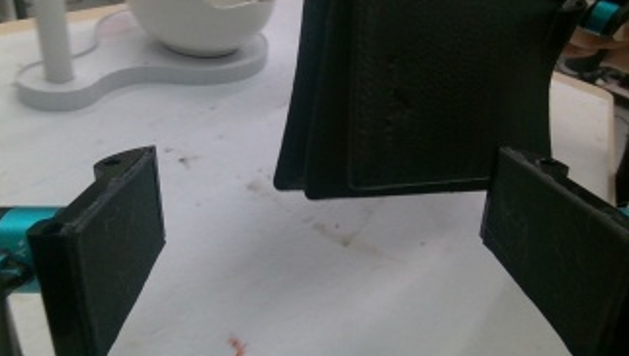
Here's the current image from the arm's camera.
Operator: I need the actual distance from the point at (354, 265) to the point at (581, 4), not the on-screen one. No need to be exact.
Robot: My estimate is 177 millimeters.
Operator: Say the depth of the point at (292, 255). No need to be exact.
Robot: It's roughly 232 millimeters from the lens.
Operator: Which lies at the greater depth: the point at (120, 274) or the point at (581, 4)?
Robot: The point at (581, 4), it's more distant.
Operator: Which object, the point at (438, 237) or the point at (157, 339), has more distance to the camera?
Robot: The point at (438, 237) is more distant.
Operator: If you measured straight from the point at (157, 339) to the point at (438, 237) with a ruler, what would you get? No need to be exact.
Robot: I'd say 177 millimeters.
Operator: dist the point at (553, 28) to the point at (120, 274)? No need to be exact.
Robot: Around 234 millimeters, point to point.
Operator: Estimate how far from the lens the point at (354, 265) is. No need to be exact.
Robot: It's roughly 237 millimeters from the lens.
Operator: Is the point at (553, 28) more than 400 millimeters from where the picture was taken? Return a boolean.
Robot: False
